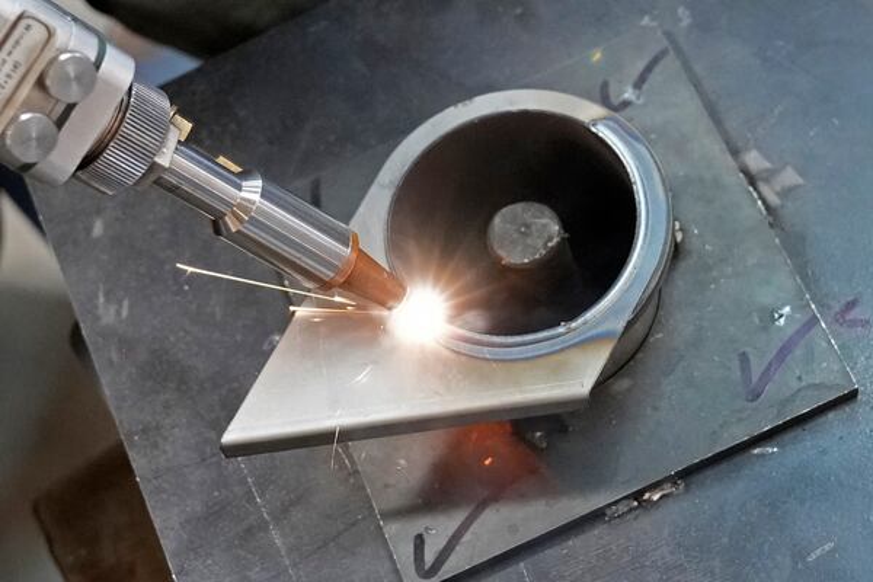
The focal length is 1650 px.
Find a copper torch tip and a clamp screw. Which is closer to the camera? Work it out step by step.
Copper torch tip: pixel (374, 282), depth ≈ 66.7 cm
Clamp screw: pixel (70, 77), depth ≈ 56.6 cm
Comparison: 56.6 < 66.7
Answer: clamp screw
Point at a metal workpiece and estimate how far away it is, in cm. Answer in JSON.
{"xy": [479, 291], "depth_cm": 74.3}
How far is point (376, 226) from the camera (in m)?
0.698
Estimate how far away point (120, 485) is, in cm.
96.0
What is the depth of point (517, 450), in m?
0.703
